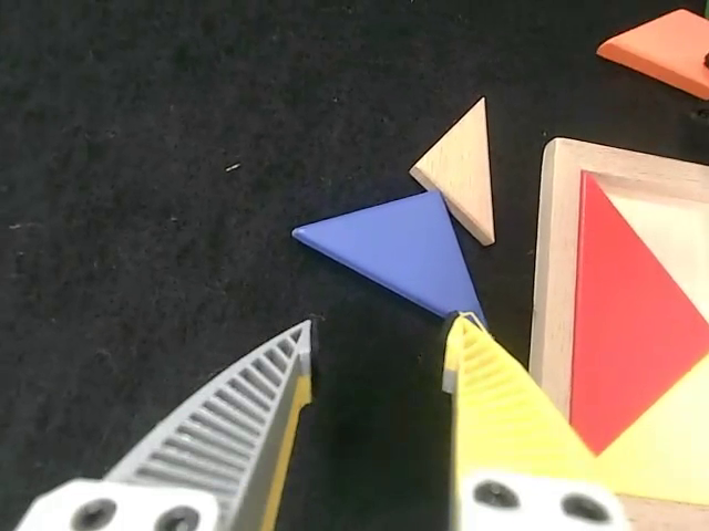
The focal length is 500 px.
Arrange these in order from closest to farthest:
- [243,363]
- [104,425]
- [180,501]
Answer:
[180,501] → [243,363] → [104,425]

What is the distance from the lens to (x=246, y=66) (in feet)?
0.54

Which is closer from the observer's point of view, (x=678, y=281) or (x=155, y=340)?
(x=155, y=340)

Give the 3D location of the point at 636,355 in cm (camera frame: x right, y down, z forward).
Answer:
(9.1, 3.0, 15.8)

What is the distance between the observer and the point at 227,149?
0.521ft

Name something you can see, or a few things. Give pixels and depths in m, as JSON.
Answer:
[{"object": "dark blue triangle", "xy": [399, 249], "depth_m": 0.152}, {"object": "wood-coloured triangle", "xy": [464, 165], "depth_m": 0.162}]

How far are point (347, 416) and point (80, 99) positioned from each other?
0.13 m

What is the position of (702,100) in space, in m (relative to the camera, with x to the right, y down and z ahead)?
(0.134, -0.059, 0.187)

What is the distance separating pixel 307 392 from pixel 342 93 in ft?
0.33

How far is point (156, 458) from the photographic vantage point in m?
0.08

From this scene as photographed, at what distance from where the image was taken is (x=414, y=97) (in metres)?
0.17

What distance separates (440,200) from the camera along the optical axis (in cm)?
15.7

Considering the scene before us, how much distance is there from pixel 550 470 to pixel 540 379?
7.8 cm

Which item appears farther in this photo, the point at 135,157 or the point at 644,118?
the point at 644,118

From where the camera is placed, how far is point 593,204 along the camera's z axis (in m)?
0.17

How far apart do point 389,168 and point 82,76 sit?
0.10 m

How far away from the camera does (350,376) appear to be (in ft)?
0.50

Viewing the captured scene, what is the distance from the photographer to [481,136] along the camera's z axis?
0.539ft
